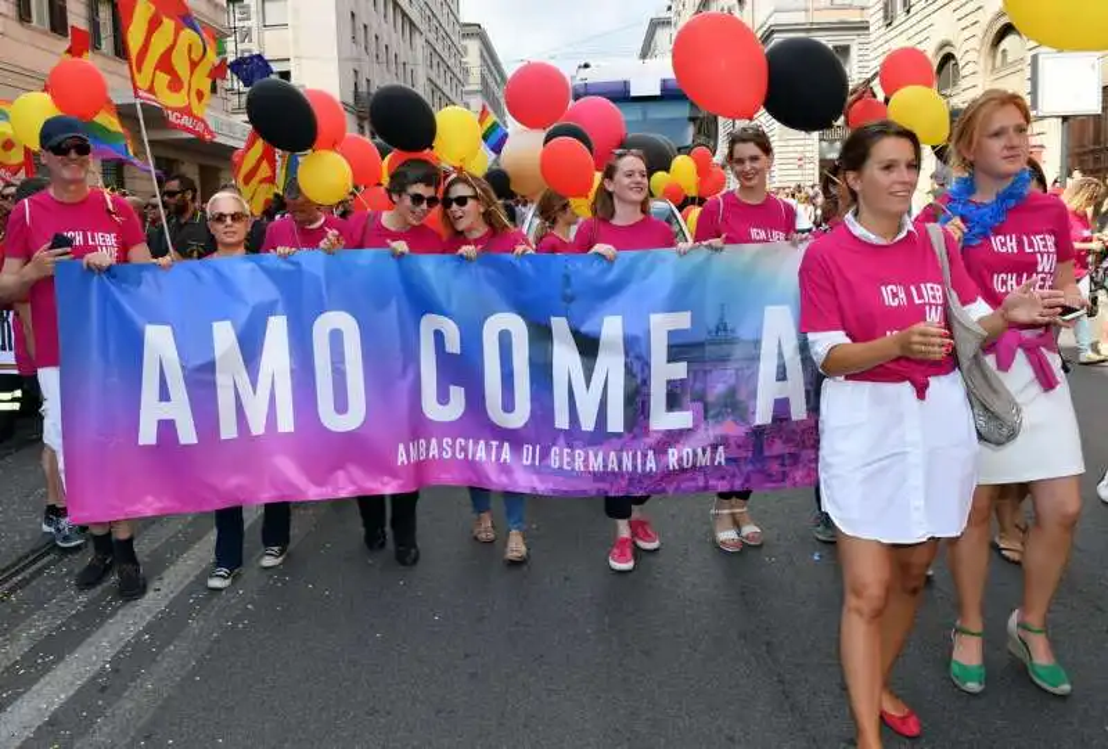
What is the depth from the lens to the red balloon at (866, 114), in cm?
486.3
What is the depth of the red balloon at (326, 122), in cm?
547.7
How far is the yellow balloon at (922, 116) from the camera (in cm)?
428.5
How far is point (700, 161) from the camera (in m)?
9.453
